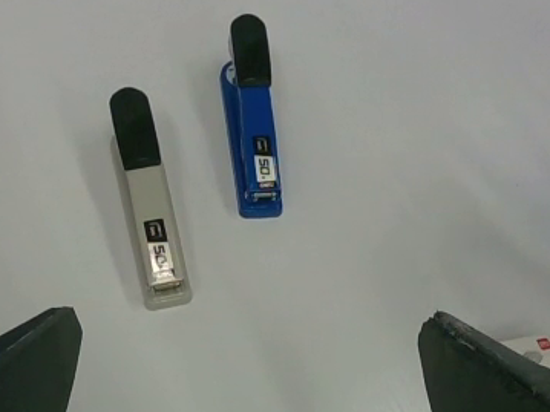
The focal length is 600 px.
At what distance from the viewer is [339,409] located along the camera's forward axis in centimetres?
37.8

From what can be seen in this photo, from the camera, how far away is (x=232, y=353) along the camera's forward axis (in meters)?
0.39

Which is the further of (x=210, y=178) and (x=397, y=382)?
(x=210, y=178)

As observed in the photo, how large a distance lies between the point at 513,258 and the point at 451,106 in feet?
0.48

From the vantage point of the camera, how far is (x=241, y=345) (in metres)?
0.39

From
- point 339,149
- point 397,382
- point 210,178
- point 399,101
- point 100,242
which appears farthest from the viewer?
point 399,101

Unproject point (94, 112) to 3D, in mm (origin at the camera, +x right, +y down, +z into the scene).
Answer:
(-145, -75, 478)

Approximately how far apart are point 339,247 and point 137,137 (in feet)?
0.54

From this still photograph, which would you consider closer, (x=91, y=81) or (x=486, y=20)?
(x=91, y=81)

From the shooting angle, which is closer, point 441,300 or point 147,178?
point 147,178

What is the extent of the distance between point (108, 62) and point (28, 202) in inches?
5.86

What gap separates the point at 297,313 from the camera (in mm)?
409

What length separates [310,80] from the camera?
524 millimetres

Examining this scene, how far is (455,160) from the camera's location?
49.8 centimetres

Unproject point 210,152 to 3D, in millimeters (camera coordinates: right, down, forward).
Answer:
(-51, -41, 471)

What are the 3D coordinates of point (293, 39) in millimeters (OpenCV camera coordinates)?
(16, -149, 549)

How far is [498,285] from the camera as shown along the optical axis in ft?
1.45

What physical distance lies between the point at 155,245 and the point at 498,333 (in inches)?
9.65

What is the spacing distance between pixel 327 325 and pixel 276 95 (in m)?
0.20

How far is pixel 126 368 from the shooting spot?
0.37 meters

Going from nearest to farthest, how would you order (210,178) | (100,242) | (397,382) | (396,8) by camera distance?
(397,382), (100,242), (210,178), (396,8)

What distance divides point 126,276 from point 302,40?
0.27 m

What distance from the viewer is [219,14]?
0.55 m
